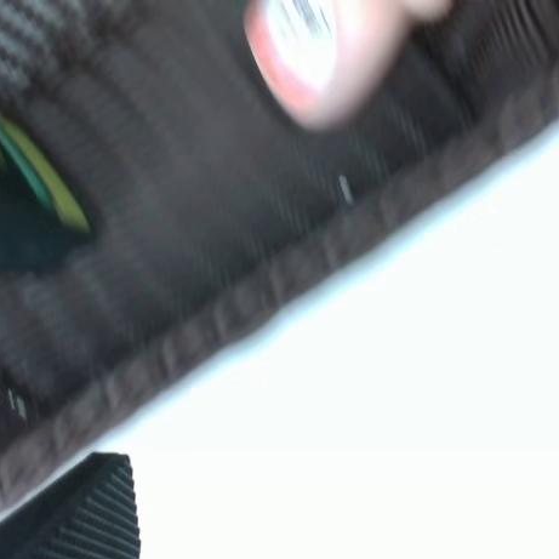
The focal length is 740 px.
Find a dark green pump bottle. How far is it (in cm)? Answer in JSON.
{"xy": [24, 218], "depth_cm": 24.9}
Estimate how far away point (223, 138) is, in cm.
31.0
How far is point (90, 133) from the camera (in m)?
0.31
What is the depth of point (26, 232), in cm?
25.9
